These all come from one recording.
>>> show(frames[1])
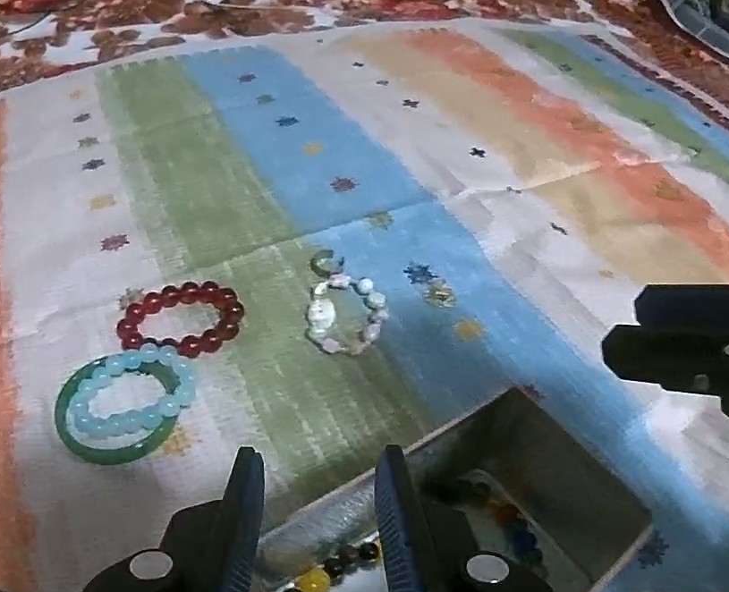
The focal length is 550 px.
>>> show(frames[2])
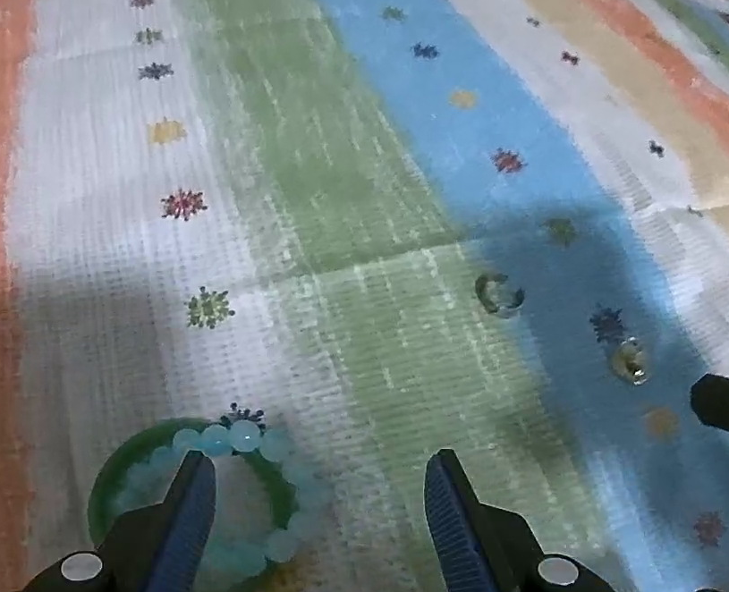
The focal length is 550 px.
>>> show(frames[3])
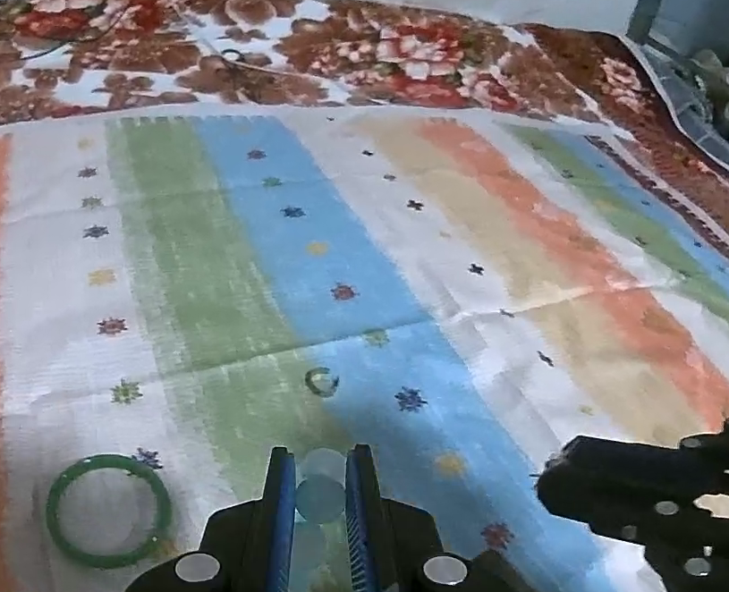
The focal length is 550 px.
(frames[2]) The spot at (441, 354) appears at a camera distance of 239 millimetres.
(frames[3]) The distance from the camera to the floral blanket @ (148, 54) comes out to 761 millimetres.
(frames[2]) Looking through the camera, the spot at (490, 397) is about 231 millimetres away.
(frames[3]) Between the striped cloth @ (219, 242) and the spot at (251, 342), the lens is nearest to the spot at (251, 342).
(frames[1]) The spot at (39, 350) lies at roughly 301 millimetres from the camera.
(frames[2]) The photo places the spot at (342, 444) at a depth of 208 millimetres.
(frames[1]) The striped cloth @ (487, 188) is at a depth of 471 millimetres.
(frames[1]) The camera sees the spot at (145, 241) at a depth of 382 millimetres.
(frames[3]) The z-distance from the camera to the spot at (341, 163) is 638 millimetres.
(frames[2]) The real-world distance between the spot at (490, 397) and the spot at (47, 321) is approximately 196 millimetres.
